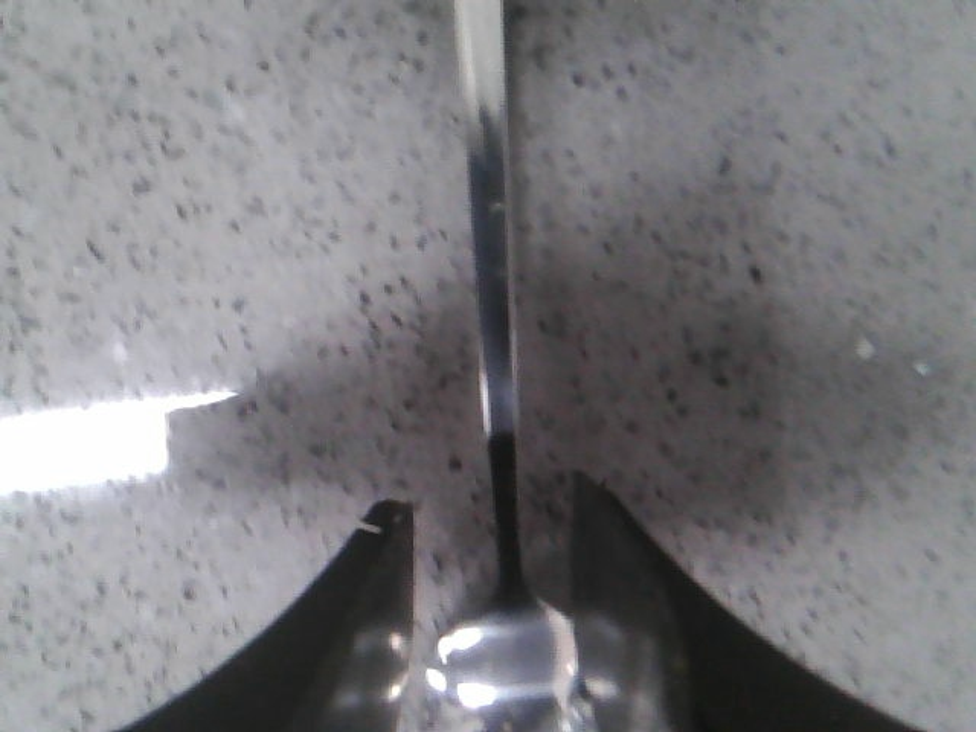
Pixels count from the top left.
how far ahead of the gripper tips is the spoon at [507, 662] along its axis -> 0.9 in
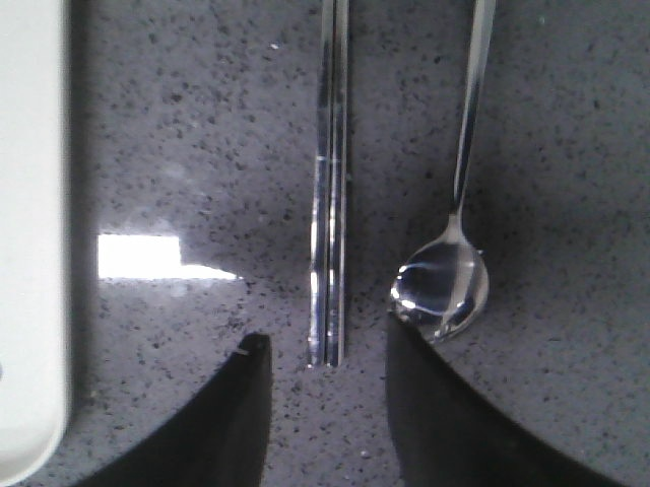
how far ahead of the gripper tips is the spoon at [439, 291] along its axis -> 3.0 in
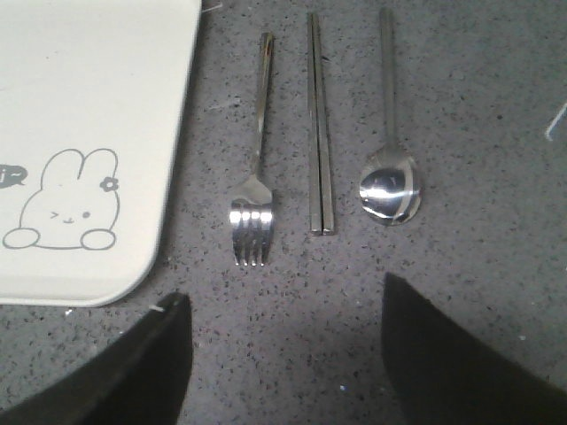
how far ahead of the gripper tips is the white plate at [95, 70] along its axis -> 9.3 in
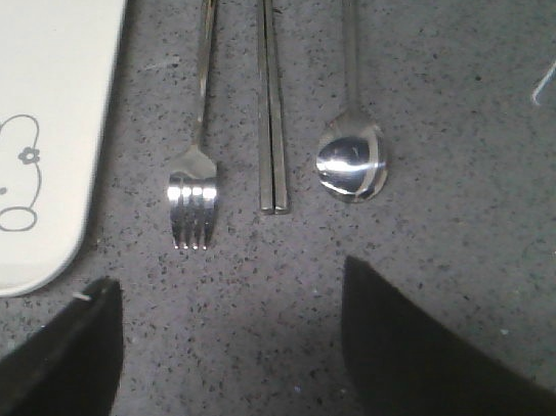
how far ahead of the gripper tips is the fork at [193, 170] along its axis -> 6.0 in
